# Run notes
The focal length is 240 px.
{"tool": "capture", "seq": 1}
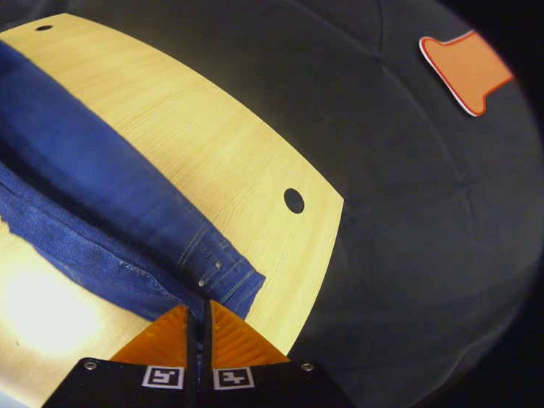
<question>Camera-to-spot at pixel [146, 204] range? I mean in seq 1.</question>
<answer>230 millimeters.</answer>
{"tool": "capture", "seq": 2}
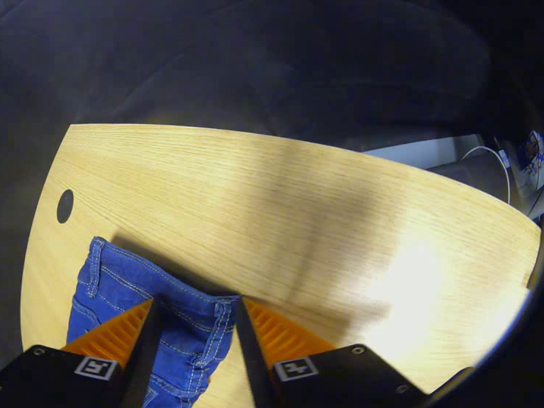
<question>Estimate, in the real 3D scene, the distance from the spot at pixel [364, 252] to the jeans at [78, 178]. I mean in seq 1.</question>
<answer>My estimate is 585 millimeters.</answer>
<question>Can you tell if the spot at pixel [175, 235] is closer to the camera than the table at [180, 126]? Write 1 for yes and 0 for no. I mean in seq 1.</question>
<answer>1</answer>
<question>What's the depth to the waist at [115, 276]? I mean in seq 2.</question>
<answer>I'd say 148 millimeters.</answer>
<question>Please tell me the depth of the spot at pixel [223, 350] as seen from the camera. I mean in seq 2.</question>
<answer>Depth: 129 millimeters.</answer>
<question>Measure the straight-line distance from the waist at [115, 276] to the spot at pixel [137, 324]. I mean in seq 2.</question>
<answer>Around 81 millimeters.</answer>
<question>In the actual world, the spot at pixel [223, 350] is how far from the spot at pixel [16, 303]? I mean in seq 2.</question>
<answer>615 millimeters or so.</answer>
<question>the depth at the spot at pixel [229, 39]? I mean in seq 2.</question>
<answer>The depth is 277 millimeters.</answer>
